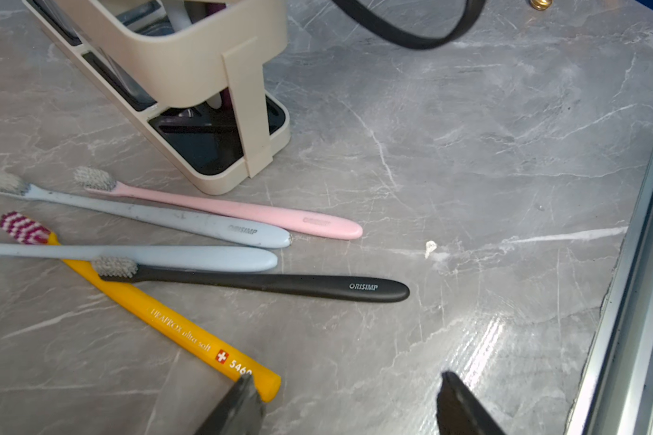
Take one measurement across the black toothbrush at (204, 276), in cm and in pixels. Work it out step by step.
Actual size ≈ 18.1 cm
Opposite edges: (93, 268), (409, 293)
Size in pixels = sqrt((409 - 93)^2 + (293 - 268)^2) = 317 px
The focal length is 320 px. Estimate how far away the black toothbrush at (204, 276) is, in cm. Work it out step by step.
Depth = focal length * actual size / size in pixels = 320 * 18.1 / 317 = 18.3 cm
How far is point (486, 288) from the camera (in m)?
0.223
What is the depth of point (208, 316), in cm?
19.1
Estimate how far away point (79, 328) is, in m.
0.178
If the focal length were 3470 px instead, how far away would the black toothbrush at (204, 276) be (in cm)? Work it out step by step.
Depth = focal length * actual size / size in pixels = 3470 * 18.1 / 317 = 198.1 cm
